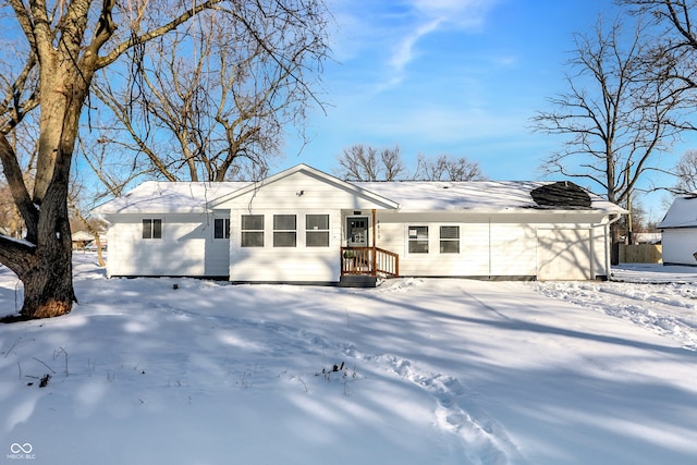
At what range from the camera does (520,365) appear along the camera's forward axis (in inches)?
181

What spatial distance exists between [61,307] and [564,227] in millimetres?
15250

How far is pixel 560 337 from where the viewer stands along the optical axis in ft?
19.2

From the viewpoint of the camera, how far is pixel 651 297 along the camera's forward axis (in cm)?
1009

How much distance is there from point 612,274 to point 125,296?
62.4ft

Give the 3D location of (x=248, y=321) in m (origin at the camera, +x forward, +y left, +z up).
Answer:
(7.02, 1.78, -1.60)

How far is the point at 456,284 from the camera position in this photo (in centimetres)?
1252

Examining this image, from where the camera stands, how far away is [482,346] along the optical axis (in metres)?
5.36

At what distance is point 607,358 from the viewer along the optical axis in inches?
188

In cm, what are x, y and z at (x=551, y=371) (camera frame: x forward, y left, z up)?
(437, -226, -155)

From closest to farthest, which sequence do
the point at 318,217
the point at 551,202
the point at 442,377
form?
the point at 442,377, the point at 318,217, the point at 551,202

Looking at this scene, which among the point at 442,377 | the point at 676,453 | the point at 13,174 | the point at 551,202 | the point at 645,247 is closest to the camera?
the point at 676,453

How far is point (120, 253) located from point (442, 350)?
43.5 feet

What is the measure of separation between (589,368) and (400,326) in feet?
9.60

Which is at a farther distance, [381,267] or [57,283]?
[381,267]

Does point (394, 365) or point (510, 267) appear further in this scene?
point (510, 267)

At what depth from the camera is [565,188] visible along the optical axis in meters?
15.1

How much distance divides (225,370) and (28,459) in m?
1.89

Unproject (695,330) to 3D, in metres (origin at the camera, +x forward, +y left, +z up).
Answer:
(6.43, -5.68, -1.61)

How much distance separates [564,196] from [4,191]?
34807 millimetres

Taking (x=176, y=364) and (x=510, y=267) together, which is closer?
(x=176, y=364)

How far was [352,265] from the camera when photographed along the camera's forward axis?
13.7m

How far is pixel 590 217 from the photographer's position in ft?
48.1
